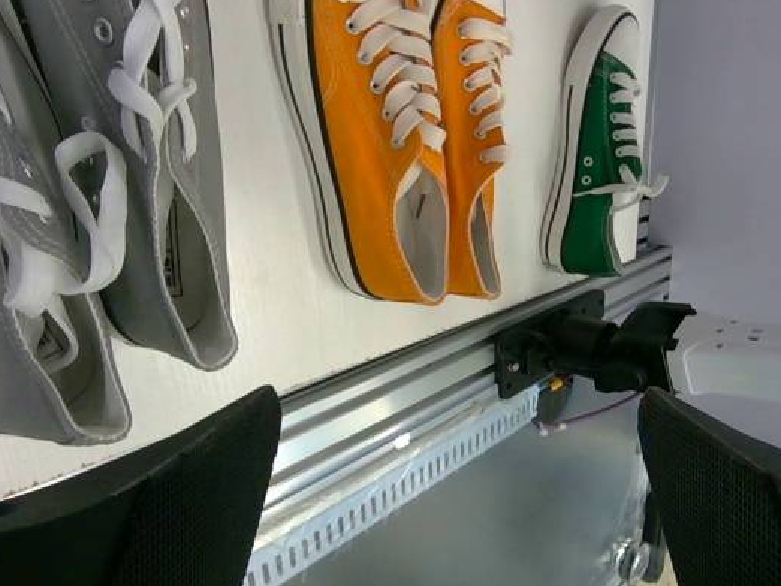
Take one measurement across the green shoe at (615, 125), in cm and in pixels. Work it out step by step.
Actual size ≈ 25.2 cm
Opposite edges: (594, 274), (632, 14)
Size in pixels = √((632 - 594)² + (274 - 14)²) = 263 px
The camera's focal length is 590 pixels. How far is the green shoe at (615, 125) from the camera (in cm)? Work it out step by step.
Depth = focal length · actual size / size in pixels = 590 · 25.2 / 263 = 56.5 cm
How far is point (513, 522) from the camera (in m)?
0.66
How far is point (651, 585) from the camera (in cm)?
99.0
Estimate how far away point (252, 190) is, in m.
0.34
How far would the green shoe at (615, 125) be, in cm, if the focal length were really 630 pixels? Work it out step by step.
Depth = focal length · actual size / size in pixels = 630 · 25.2 / 263 = 60.4 cm
